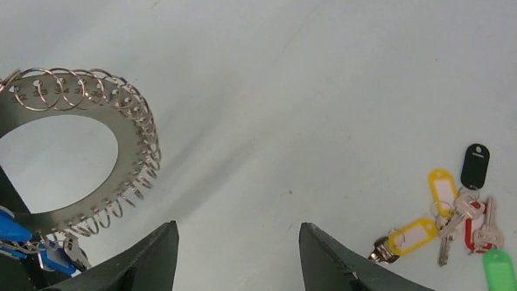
**Question:** Going to the yellow-tagged key at (418, 233) and then back again, does the gripper move leftward first, in the camera's view?
**Answer:** no

**Question:** If an object at the centre and the green tag at (498, 264) were listed from left to right, would the green tag at (498, 264) be listed after or before the centre object?
**Answer:** after

**Question:** Starting from the centre of the picture, which direction leads toward the yellow-tagged key at (418, 233), right or left?
**Answer:** right

**Question:** To bring the green tag at (498, 264) within the gripper's grasp, should the gripper travel toward the camera image's right side?
**Answer:** yes

